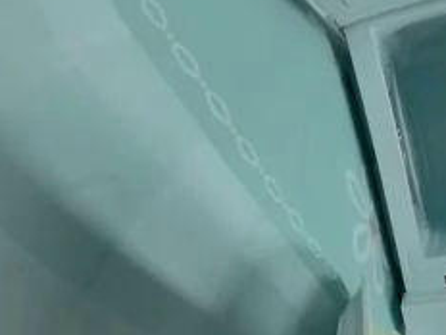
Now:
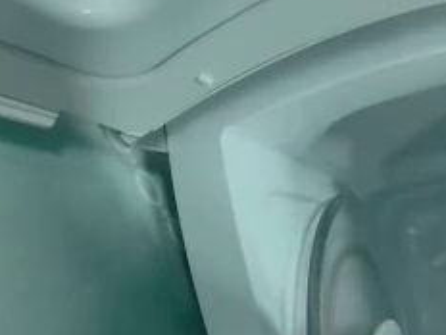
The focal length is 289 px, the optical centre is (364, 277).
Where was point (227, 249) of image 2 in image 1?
[373, 66]
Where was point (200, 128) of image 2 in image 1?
[364, 27]
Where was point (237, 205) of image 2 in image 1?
[376, 52]
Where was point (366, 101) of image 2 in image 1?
[417, 22]
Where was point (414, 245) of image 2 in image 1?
[430, 104]
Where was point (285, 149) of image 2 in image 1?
[386, 37]
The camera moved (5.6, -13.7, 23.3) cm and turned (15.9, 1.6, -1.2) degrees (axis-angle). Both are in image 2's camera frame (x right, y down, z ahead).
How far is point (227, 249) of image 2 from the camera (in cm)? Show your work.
In image 1: (373, 66)
Lens distortion: too large to triangulate
Depth ≈ 10.1 cm
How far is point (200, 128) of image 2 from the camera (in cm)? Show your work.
In image 1: (364, 27)
Lens distortion: too large to triangulate
Depth ≈ 9.1 cm
